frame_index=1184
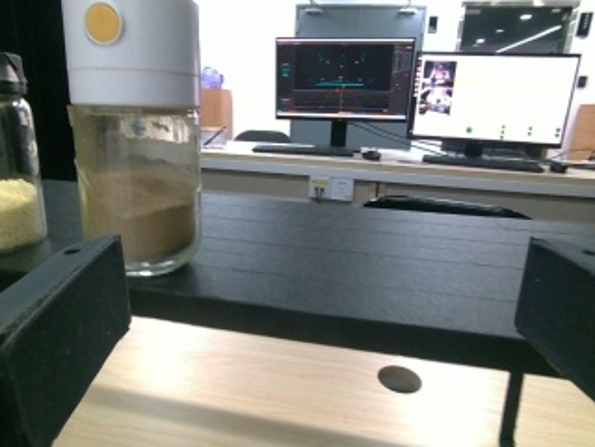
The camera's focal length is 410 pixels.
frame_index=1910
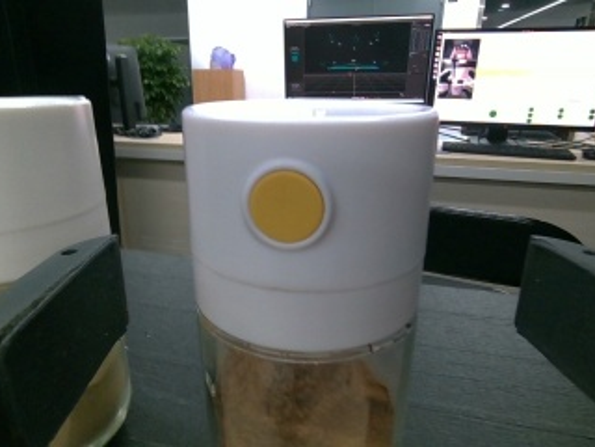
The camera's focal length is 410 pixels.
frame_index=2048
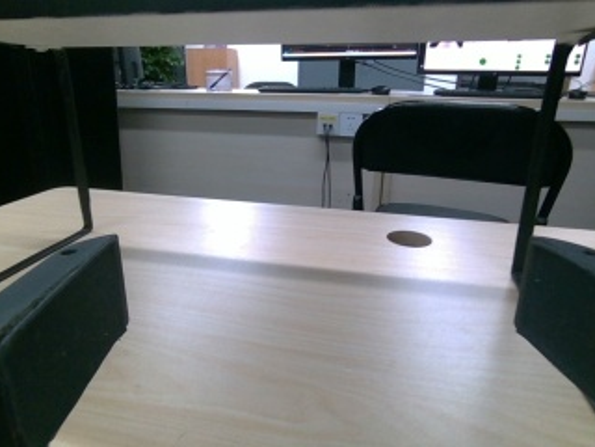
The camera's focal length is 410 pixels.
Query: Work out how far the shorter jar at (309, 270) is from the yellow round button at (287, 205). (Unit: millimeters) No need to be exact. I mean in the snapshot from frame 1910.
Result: roughly 14 millimetres
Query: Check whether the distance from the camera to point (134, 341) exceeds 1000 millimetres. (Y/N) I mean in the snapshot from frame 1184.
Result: N
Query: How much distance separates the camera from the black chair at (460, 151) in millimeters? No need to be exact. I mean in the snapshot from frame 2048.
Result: I'd say 858 millimetres.
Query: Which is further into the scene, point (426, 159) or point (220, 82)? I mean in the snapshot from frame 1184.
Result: Point (220, 82), it's more distant.
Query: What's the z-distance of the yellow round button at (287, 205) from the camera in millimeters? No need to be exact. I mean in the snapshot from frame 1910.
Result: It's 74 millimetres away.
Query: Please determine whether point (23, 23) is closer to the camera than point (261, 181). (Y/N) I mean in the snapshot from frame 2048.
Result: Y
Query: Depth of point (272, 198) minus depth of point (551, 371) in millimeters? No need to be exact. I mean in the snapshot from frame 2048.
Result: Point (272, 198) is 1403 millimetres farther back.
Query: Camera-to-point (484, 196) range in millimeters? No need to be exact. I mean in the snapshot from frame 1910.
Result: Looks like 1401 millimetres.
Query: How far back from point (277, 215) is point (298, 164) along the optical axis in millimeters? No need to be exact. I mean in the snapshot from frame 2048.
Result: I'd say 1059 millimetres.
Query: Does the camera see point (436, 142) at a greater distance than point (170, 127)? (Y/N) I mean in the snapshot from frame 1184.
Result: Y
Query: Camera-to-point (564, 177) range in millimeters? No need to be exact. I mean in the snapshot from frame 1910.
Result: The depth is 1316 millimetres.
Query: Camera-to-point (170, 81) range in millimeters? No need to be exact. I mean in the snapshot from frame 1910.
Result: 4182 millimetres from the camera.
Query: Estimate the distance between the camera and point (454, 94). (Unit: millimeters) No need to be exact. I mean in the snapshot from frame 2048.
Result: Approximately 1529 millimetres.
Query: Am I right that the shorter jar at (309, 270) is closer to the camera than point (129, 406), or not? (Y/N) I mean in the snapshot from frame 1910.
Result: Y
